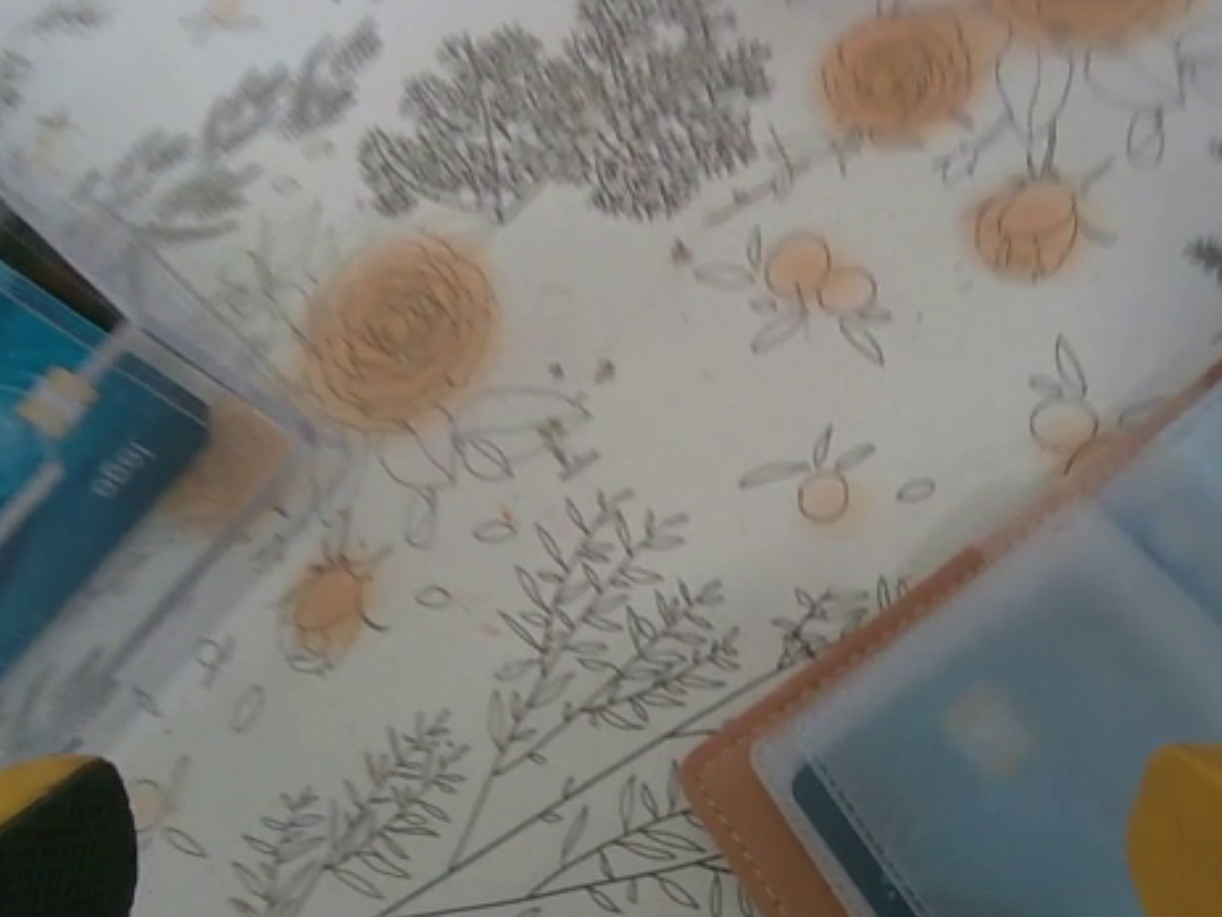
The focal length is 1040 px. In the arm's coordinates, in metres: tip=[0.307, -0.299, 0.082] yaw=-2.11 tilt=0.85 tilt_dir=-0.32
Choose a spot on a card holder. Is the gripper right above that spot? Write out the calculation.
Card holder: at (1012, 773)
Where the gripper would land: (741, 811)
Offset right in the picture ≈ 0.039 m
Offset up in the picture ≈ 0.003 m
Picture right, in the arm's axes = (cos(yaw), sin(yaw)) = (cos(-2.11), sin(-2.11)) = (-0.513, -0.858)
Picture up, in the arm's axes = (-sin(yaw), cos(yaw)) = (0.858, -0.513)
Move = offset right × picture right + offset up × picture up = 0.039 × (-0.513, -0.858) + 0.003 × (0.858, -0.513) = (-0.017, -0.035) m
Target = tip + move = (0.307, -0.299) + (-0.017, -0.035) = (0.290, -0.334) m
Distance to move = √((-0.017)² + (-0.035)²) = 0.039 m
Lined up (within 0.02 m)? 0.039 ≥ 0.02, so no
